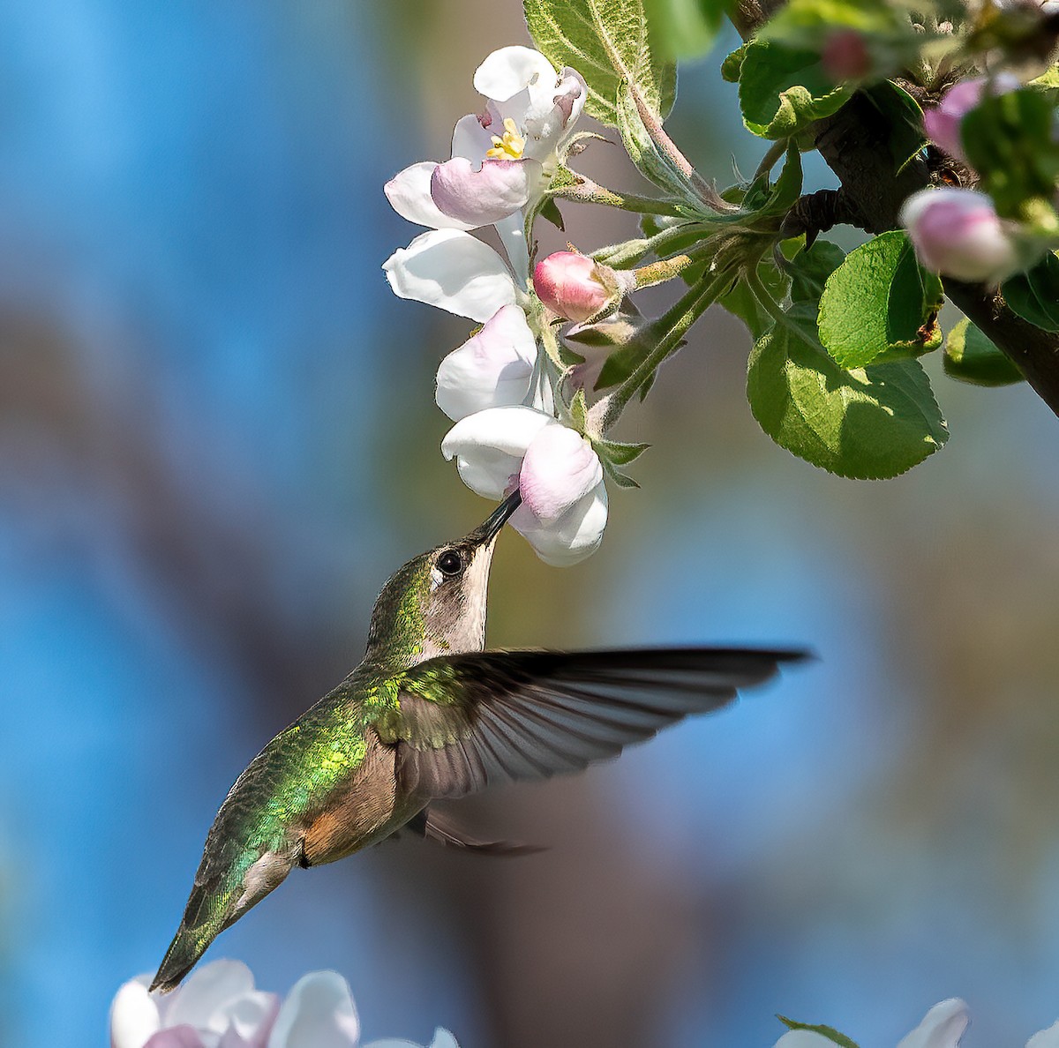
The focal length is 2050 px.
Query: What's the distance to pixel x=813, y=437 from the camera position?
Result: about 10.4 in
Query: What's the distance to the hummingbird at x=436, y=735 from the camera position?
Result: about 12.4 in
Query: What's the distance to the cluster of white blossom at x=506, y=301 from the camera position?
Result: about 10.4 in
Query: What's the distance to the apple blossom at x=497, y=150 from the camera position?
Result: about 10.3 in
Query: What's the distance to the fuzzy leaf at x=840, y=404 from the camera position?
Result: about 10.3 in
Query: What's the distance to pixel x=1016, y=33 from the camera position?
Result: about 6.8 in
